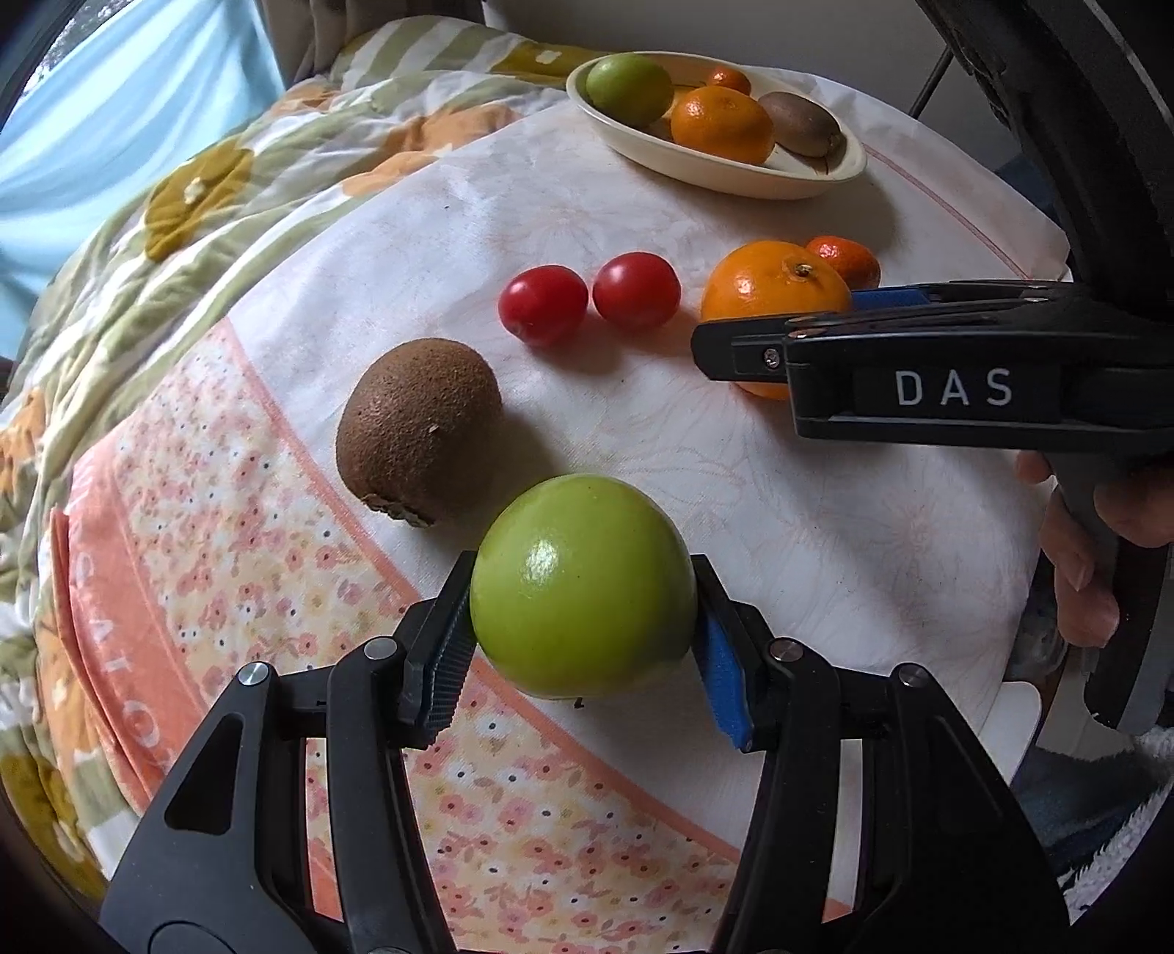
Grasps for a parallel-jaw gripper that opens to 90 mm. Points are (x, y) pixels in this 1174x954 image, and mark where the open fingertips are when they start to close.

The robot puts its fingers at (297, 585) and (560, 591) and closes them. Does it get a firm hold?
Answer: No

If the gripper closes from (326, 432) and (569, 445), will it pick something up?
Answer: Yes

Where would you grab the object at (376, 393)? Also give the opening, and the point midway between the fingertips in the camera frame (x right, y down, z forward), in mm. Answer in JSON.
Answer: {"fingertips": [[324, 448], [566, 447]], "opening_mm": 87, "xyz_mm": [-49, 0, 142]}

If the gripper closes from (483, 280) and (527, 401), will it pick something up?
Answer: No

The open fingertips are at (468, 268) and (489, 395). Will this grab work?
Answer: No

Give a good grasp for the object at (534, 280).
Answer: [[576, 266], [605, 358]]

